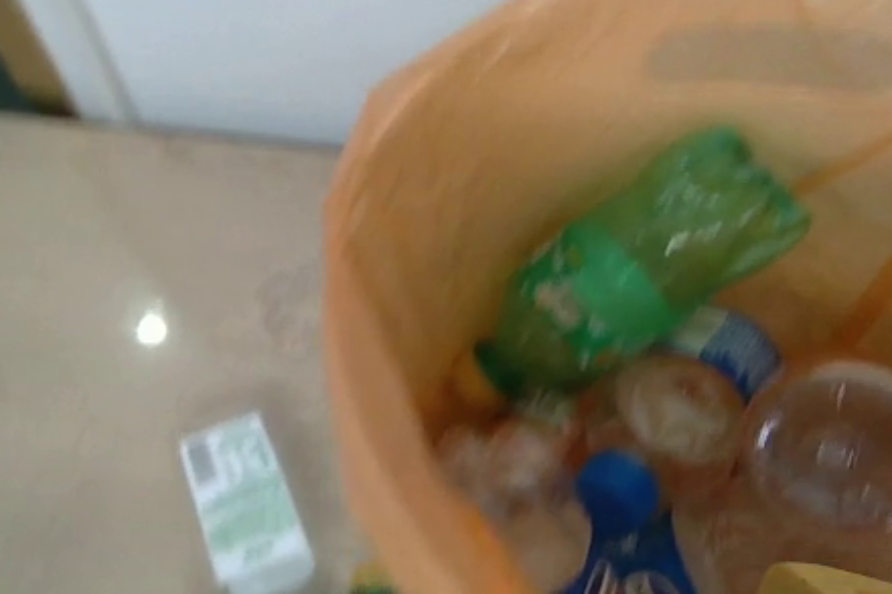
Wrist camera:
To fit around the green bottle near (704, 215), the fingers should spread 62mm.
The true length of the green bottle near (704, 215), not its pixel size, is 158mm.
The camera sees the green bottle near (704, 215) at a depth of 311mm.
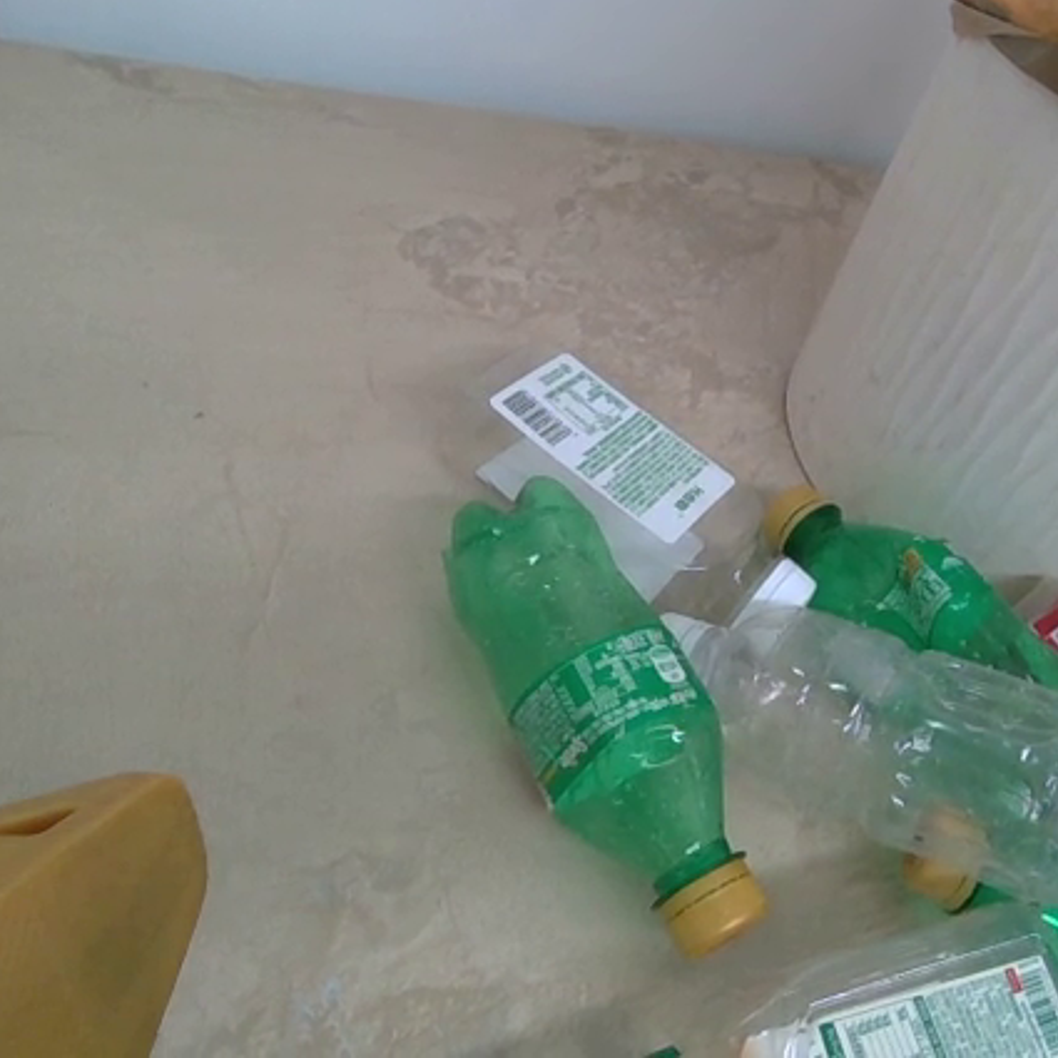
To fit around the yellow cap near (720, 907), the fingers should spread 18mm.
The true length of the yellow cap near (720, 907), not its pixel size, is 28mm.
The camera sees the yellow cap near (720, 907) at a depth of 278mm.
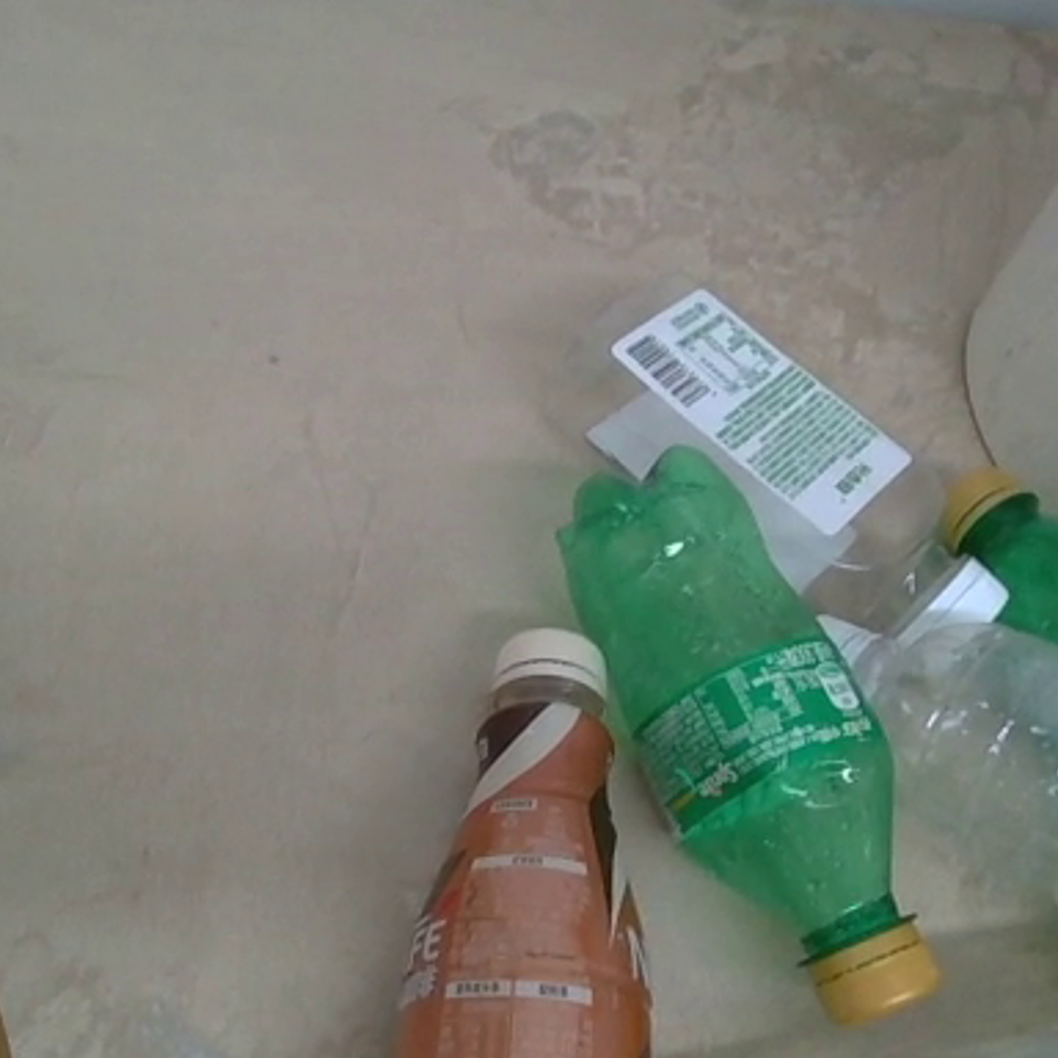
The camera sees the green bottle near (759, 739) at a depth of 265mm.
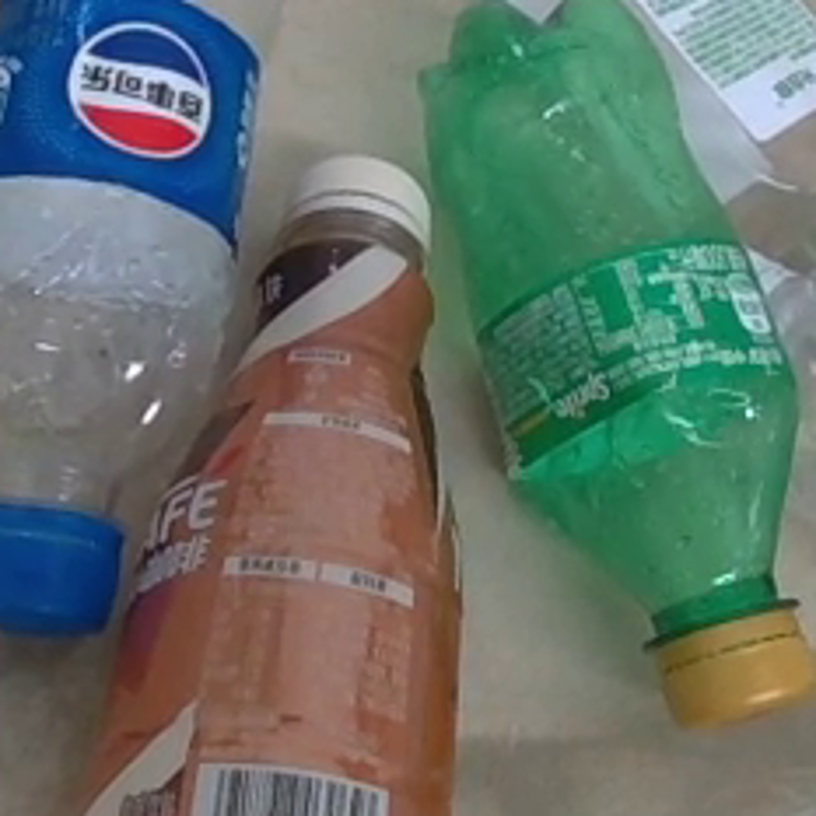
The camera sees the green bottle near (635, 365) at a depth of 265mm.
